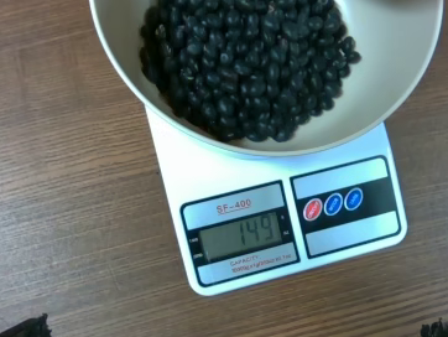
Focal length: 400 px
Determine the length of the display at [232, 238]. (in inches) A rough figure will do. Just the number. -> 2
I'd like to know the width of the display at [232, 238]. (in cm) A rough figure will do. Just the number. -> 2
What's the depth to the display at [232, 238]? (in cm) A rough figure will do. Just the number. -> 26
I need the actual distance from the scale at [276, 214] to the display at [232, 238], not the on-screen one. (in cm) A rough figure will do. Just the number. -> 3
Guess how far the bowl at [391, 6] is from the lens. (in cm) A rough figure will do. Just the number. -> 23
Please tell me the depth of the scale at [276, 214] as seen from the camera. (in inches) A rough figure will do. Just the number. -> 10
